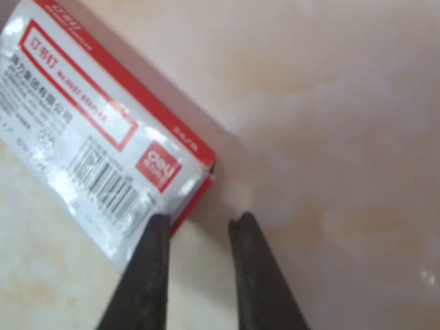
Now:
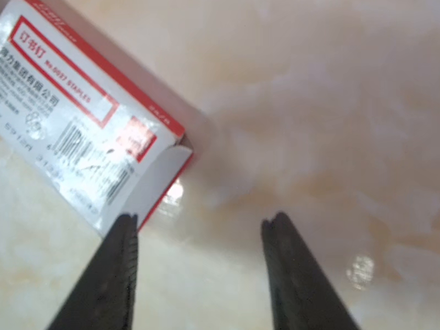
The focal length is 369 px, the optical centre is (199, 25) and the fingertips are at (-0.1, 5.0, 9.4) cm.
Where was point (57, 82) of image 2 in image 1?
[70, 96]
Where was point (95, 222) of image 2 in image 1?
[108, 251]
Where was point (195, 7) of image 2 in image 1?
[222, 2]
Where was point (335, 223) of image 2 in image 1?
[396, 268]
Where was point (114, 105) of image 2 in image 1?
[133, 126]
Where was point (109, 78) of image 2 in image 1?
[126, 94]
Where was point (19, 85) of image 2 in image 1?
[30, 97]
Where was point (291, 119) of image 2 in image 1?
[342, 139]
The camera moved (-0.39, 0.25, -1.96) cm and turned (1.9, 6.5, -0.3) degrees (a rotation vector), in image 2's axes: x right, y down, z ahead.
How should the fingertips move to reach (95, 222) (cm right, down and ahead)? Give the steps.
Match in image 1: (108, 251)
Lens distortion: small
Corrected for the turn = (108, 251) rotated by (-1.9, -6.5, 0.3) degrees = (58, 276)
Shift in y = 276 - 222 = 54 px
Pixels from centre = 276 - 25 = 251 px
Depth = (focal length × move down - pixels from centre × move ahead) / shift = (369 × 0.25 - 251 × (-1.96)) / 54 = (92.25 - (-491.96)) / 54 = 584.21 / 54 = 10.8 cm
Right of the camera ≈ -3.1 cm
Down from the camera ≈ 5.4 cm
Offset = (right, down, depth) - fingertips = (-3.1, 5.4, 10.8) - (-0.1, 5.0, 9.4) = (-3.0, 0.4, 1.4) cm
Is that point where the fingertips would close? maybe
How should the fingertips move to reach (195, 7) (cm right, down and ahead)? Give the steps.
Match in image 1: (222, 2)
Lens distortion: small
Corrected for the turn = (222, 2) rotated by (-1.9, -6.5, 0.3) degrees = (180, 14)
Shift in x = 180 - 195 = -15 px
Pixels from centre = 180 - 199 = -19 px
Depth = (focal length × move right - pixels from centre × move ahead) / shift = (369 × (-0.39) - (-19) × (-1.96)) / (-15) = (-143.91 - 37.24) / (-15) = -181.15 / (-15) = 12.1 cm
Right of the camera = (x - centre x) × depth / focal length = (195 - 199) × 12.1 / 369 = -0.1 cm
Down from the camera = (y - centre y) × depth / focal length = (7 - 25) × 12.1 / 369 = -0.6 cm
Offset = (right, down, depth) - fingertips = (-0.1, -0.6, 12.1) - (-0.1, 5.0, 9.4) = (0.0, -5.6, 2.7) cm
Is that point where the fingertips would close? no
